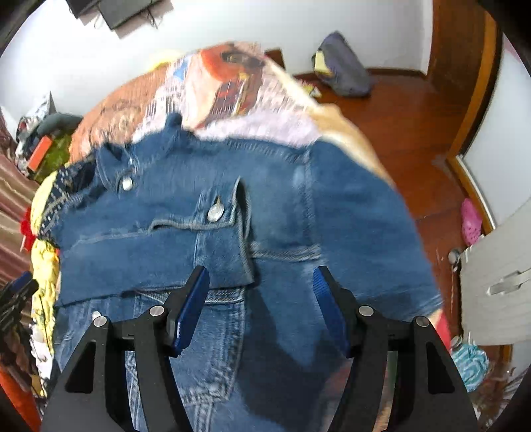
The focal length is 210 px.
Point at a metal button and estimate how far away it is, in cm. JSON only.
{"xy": [214, 213], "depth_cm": 18.7}
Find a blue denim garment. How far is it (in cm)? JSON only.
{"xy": [257, 365], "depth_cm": 12.8}
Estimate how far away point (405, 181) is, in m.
0.744
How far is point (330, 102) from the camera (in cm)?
107.9
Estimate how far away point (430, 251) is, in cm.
59.4
